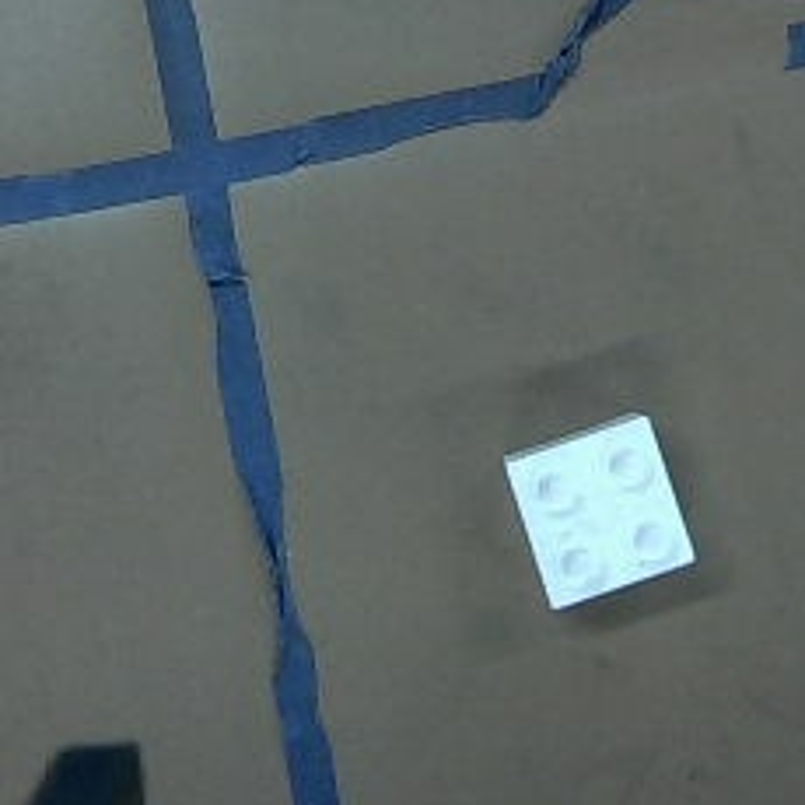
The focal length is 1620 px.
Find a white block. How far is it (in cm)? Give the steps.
Location: (593, 491)
Edge pixels: (574, 435), (625, 587)
Span in pixels = √((625 - 574)² + (587 - 435)²) = 160 px
Real span ≈ 3.3 cm
Depth = focal length · real span / span in pixels = 1620 · 3.3 / 160 = 33.4 cm
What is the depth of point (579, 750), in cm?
34.8
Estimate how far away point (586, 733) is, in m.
0.35
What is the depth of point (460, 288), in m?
0.36
